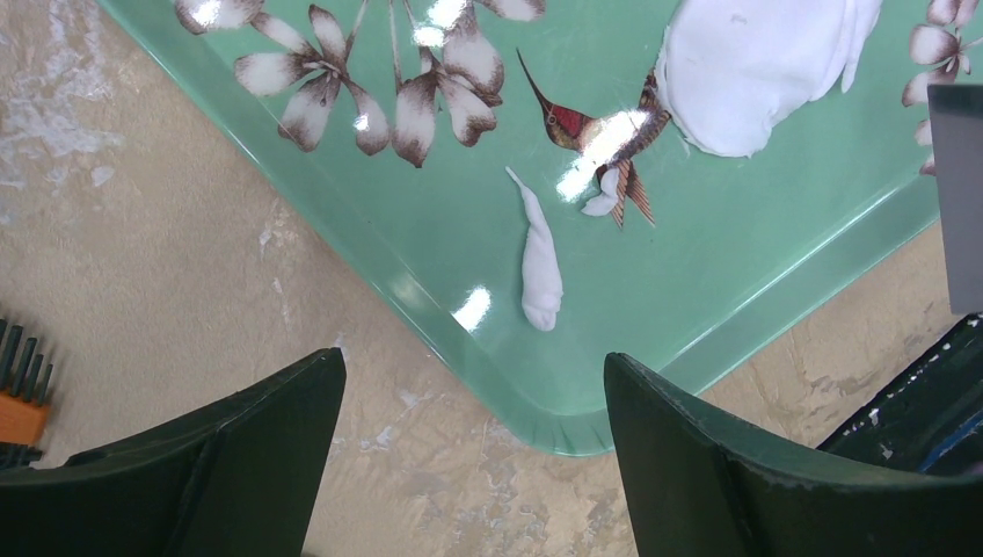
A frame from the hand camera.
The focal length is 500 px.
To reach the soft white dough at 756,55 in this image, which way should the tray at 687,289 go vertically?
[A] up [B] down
[A]
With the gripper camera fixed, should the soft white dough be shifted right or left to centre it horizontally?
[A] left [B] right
[A]
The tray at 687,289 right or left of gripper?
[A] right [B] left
[A]
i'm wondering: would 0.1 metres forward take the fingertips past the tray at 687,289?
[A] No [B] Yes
[B]
